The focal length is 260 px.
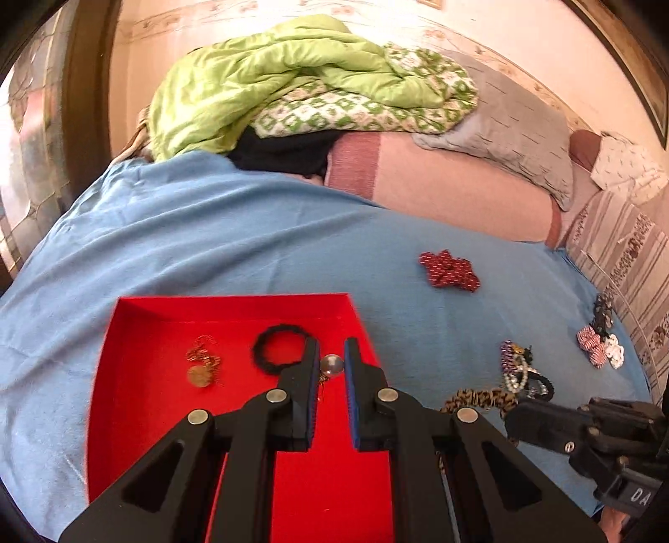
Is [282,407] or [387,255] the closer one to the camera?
[282,407]

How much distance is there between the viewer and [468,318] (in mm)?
323

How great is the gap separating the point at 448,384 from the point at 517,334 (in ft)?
0.596

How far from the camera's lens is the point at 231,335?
0.226 meters

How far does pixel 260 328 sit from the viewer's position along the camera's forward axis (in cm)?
24.0

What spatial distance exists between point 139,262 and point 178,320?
0.366 feet

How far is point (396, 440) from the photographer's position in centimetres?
6.1

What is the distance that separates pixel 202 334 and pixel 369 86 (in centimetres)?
58.2

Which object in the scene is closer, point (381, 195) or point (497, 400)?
point (497, 400)

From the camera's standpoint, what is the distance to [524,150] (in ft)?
1.683

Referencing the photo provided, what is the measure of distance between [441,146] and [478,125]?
0.407 ft

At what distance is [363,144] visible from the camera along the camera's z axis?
20.75 inches

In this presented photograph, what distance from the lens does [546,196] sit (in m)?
0.592

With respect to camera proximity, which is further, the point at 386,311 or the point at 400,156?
the point at 400,156

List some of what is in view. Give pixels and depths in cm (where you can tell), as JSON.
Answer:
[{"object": "crumpled green quilt", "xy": [271, 83], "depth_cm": 45.0}, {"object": "round gold pendant", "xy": [203, 364], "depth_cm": 19.5}, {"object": "light blue bed sheet", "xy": [208, 234], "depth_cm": 33.4}, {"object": "grey pillow", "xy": [514, 125], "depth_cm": 49.8}, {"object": "black braided hair band", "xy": [277, 348]}, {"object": "dark red patterned scrunchie", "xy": [450, 269], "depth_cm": 36.2}]

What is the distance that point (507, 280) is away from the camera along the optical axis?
0.429 metres

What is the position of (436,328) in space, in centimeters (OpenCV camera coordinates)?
(12.8, 6.2, 29.6)

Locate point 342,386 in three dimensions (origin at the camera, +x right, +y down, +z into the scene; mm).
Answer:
(8, 95, 213)
